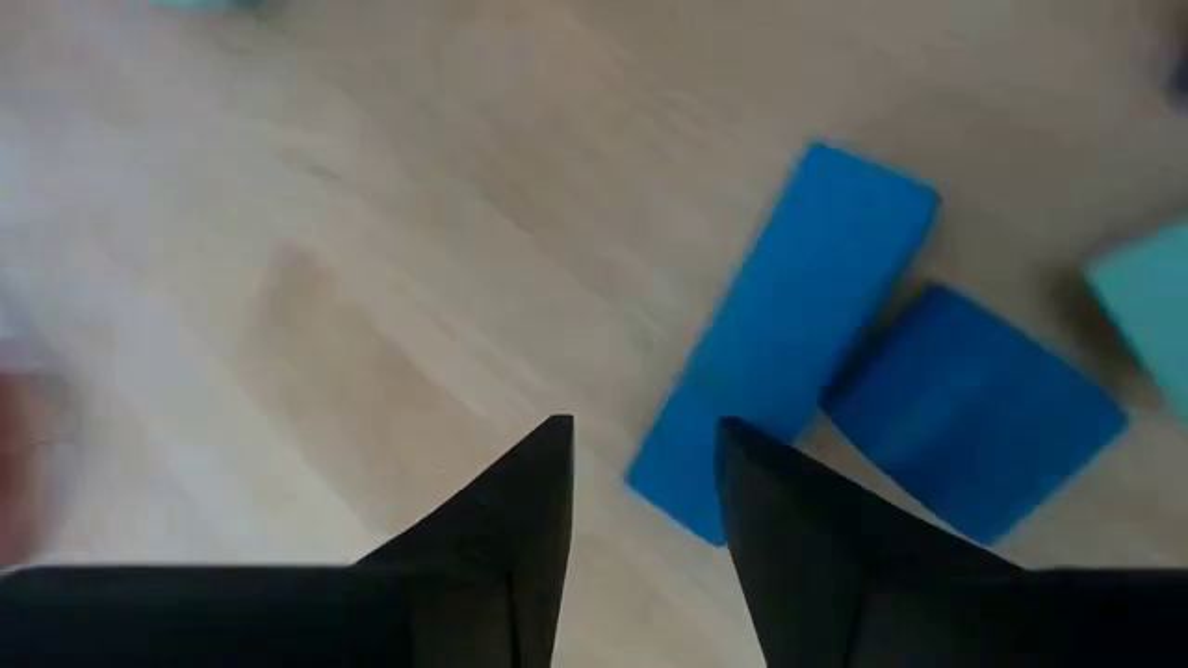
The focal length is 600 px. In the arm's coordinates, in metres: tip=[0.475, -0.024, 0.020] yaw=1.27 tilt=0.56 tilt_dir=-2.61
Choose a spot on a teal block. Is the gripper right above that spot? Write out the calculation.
Teal block: pixel (1140, 275)
Going straight down, the gripper lands at: (663, 441)
Gap right in the image: about 0.071 m
Gap up in the image: about 0.027 m
Image right, in the arm's axes = (cos(yaw), sin(yaw)) = (cos(1.27), sin(1.27)) = (0.296, 0.955)
Image up, in the arm's axes = (-sin(yaw), cos(yaw)) = (-0.955, 0.296)
Move = gap right * image right + gap up * image up = 0.071 * (0.296, 0.955) + 0.027 * (-0.955, 0.296) = (-0.005, 0.076) m
Target = tip + move = (0.475, -0.024) + (-0.005, 0.076) = (0.470, 0.052) m
Distance to move = sqrt((-0.005)^2 + 0.076^2) = 0.076 m
Lined up (within 0.02 m)? 0.076 >= 0.02, so no
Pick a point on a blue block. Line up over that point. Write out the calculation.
Blue block: pixel (843, 234)
Going straight down, the gripper lands at: (663, 441)
Gap right in the image: about 0.033 m
Gap up in the image: about 0.036 m
Image right, in the arm's axes = (cos(yaw), sin(yaw)) = (cos(1.27), sin(1.27)) = (0.296, 0.955)
Image up, in the arm's axes = (-sin(yaw), cos(yaw)) = (-0.955, 0.296)
Move = gap right * image right + gap up * image up = 0.033 * (0.296, 0.955) + 0.036 * (-0.955, 0.296) = (-0.025, 0.042) m
Target = tip + move = (0.475, -0.024) + (-0.025, 0.042) = (0.450, 0.018) m
Distance to move = sqrt((-0.025)^2 + 0.042^2) = 0.049 m
Lined up before the move (within 0.02 m)? 0.049 >= 0.02, so no
